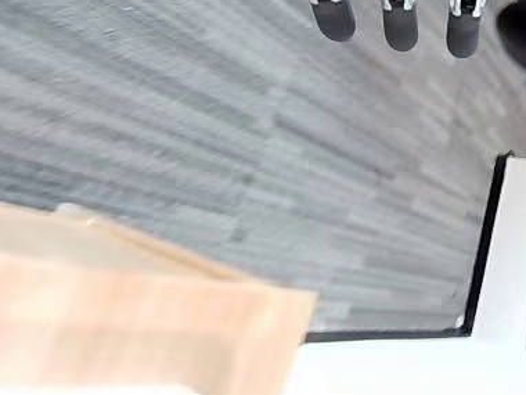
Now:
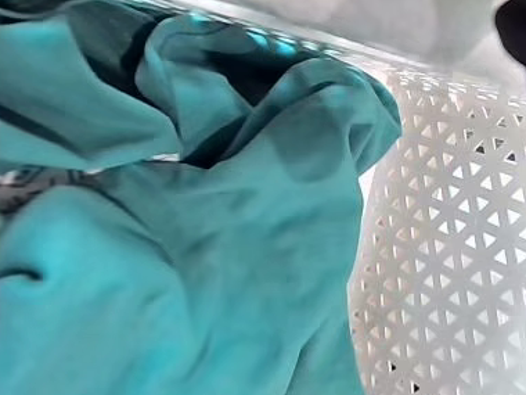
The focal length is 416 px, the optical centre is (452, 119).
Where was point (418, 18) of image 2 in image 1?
out of view
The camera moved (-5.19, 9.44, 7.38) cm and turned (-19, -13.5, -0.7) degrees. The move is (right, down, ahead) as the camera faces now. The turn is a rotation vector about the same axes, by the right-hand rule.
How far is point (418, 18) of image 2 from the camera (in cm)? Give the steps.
In image 1: out of view, so can't triangulate
Depth by eye: about 6.8 cm
